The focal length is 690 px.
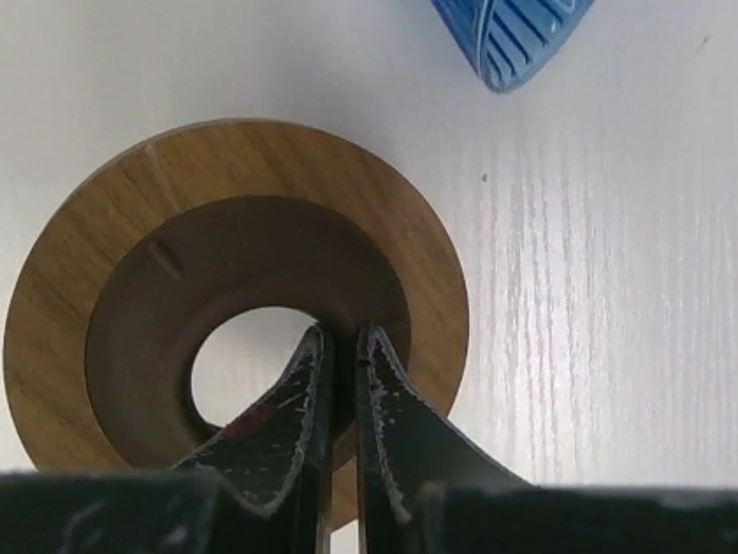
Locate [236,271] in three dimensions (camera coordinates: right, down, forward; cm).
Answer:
(-2.7, -0.1, 14.0)

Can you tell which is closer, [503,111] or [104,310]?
[104,310]

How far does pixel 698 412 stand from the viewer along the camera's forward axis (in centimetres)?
21.8

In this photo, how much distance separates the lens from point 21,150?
201 mm

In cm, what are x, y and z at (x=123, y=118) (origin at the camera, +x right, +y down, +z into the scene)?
(-7.1, -4.6, 19.8)

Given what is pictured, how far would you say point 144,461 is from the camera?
14.3 centimetres

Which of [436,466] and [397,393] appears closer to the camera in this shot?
[436,466]

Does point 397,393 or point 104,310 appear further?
point 104,310

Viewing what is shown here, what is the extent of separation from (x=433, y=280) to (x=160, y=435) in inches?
2.59

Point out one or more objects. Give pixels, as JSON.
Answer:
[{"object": "dark brown flat ring", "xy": [104, 292]}]

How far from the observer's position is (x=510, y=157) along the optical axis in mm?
200

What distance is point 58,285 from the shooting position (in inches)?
5.22

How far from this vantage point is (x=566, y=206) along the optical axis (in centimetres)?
20.3

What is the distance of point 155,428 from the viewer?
0.468ft

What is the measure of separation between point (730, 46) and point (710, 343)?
3.48 inches

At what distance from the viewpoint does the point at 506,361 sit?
21.4 centimetres

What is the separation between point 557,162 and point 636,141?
0.077 feet

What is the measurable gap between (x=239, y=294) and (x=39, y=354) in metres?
0.040
